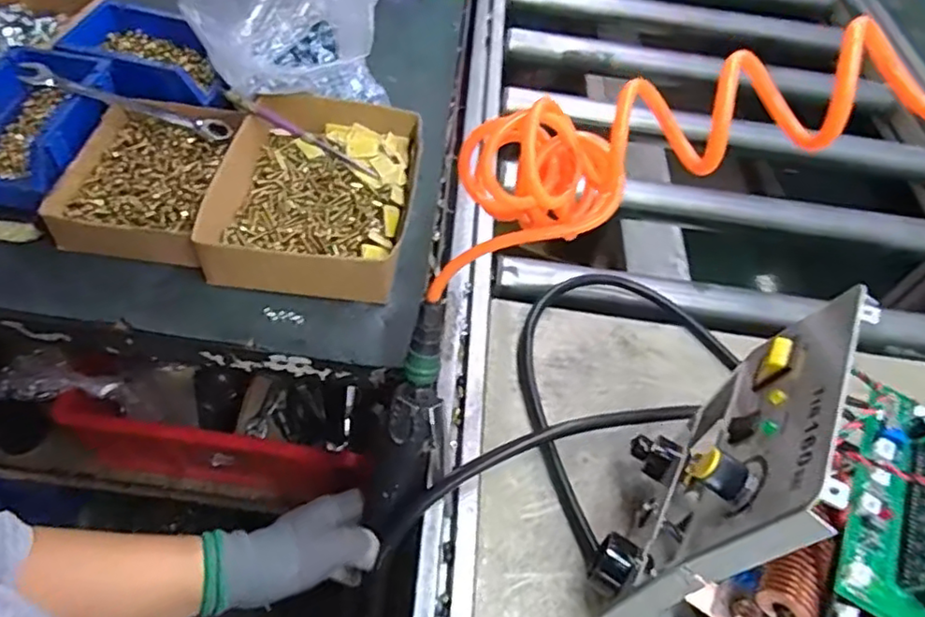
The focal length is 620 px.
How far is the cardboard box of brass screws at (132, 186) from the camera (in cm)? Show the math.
Opposite edges: (38, 212), (194, 249)
Physical size ≈ 15.2 cm
Size in pixels = √((194 - 38)² + (249 - 212)²) = 160 px
Depth = focal length · physical size / size in pixels = 620 · 15.2 / 160 = 58.9 cm
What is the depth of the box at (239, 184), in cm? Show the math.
Opposite edges: (200, 208), (405, 236)
Physical size ≈ 19.6 cm
Size in pixels = √((405 - 200)² + (236 - 208)²) = 207 px
Depth = focal length · physical size / size in pixels = 620 · 19.6 / 207 = 58.7 cm
